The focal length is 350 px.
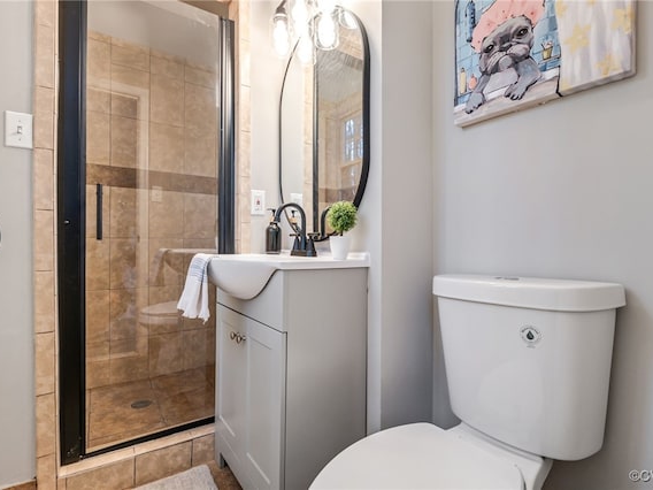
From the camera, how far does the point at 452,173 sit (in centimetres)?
124

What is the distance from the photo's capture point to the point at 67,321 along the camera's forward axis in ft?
4.38

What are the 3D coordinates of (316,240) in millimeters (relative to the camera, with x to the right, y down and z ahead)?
(-38, -16, 1416)

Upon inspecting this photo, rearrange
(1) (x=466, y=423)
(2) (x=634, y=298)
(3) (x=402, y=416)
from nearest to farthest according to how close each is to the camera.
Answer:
(2) (x=634, y=298) → (1) (x=466, y=423) → (3) (x=402, y=416)

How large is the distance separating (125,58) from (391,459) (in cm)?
183

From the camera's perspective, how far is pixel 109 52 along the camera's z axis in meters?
1.49

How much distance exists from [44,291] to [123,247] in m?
0.38

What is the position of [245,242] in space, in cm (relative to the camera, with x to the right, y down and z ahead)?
(-38, -1, 165)

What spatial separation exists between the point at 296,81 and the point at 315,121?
277 mm

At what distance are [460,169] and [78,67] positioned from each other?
4.85ft

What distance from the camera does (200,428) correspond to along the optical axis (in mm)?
1564

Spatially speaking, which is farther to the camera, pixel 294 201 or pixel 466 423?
pixel 294 201

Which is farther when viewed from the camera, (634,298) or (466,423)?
(466,423)

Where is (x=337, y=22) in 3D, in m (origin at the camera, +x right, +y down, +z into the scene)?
(0.04, -0.84, 1.34)

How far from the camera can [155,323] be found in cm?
168

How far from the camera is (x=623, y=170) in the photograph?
860mm

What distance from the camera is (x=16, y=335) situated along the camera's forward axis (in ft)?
3.92

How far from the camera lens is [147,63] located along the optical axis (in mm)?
1639

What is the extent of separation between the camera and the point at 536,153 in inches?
40.3

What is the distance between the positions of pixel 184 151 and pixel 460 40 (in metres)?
1.25

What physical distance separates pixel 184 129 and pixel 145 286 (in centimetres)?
76

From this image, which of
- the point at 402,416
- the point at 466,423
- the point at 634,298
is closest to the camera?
the point at 634,298

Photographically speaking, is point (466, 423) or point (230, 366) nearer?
point (466, 423)
